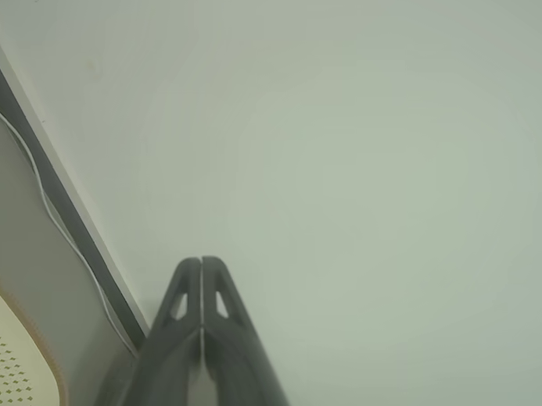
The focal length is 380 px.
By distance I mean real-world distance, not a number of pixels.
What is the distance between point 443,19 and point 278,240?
1.536 feet

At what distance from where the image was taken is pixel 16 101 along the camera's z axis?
670mm

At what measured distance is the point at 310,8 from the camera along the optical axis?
2.067 ft

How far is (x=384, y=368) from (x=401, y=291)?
247mm

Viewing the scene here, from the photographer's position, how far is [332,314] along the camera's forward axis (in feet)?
2.985

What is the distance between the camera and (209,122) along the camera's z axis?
709mm

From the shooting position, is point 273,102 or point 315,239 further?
point 315,239

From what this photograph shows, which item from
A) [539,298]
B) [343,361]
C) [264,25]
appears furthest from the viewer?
[343,361]

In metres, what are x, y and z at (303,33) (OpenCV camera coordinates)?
(0.050, -0.270, 0.645)

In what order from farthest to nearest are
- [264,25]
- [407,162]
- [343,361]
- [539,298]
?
[343,361] → [539,298] → [407,162] → [264,25]

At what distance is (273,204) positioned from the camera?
2.576 feet

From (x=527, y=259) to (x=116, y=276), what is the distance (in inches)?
34.46

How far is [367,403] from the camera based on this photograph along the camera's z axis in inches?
41.37

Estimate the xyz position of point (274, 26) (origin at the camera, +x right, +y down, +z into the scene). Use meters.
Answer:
(0.003, -0.282, 0.640)

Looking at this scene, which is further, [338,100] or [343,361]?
[343,361]

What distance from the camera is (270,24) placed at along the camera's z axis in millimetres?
639

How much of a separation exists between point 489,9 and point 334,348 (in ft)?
2.448

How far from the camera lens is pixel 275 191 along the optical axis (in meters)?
0.772

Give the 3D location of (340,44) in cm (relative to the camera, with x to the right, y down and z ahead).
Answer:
(10.8, -25.1, 65.4)

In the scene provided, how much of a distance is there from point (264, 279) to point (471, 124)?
19.28 inches

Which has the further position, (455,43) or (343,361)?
(343,361)

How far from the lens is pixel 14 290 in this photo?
0.603 meters

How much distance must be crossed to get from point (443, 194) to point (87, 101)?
26.91 inches
